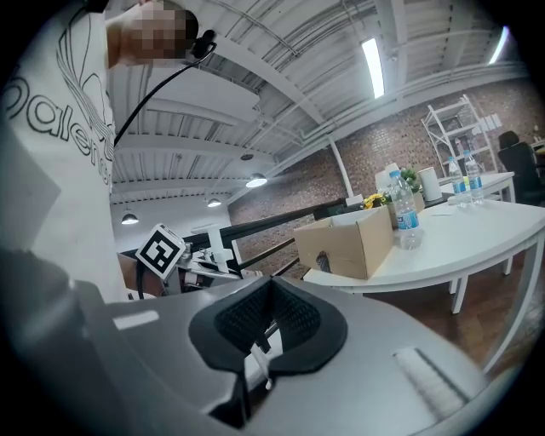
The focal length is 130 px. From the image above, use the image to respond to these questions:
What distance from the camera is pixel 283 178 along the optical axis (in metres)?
3.572

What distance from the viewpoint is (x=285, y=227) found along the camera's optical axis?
3532mm

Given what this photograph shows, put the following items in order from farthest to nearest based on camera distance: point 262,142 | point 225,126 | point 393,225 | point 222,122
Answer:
point 262,142 > point 225,126 > point 222,122 > point 393,225

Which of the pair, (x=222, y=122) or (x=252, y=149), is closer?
(x=222, y=122)

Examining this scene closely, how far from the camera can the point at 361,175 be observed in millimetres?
2347

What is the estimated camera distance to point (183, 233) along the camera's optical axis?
378.5cm

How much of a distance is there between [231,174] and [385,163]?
3883mm

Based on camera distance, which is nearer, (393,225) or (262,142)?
(393,225)

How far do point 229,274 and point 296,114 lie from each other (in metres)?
2.841

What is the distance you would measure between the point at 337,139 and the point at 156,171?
4.303 m

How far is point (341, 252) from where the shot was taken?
10.52 inches

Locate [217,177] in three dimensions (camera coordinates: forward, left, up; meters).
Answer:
(3.736, 1.730, 1.197)

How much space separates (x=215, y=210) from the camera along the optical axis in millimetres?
4687

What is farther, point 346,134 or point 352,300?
point 346,134

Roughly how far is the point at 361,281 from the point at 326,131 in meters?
3.103

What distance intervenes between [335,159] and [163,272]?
3.218 meters

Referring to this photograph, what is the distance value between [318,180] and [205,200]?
12.243 feet

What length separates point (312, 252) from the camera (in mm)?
364

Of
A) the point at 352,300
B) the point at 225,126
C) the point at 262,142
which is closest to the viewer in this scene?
the point at 352,300

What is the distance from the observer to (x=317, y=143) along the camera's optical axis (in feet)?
8.873

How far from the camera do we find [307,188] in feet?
10.367

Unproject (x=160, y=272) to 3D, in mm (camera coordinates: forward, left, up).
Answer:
(152, 173, -86)

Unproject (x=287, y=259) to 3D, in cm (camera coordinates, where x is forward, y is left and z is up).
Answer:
(340.5, -37.9, -117.6)
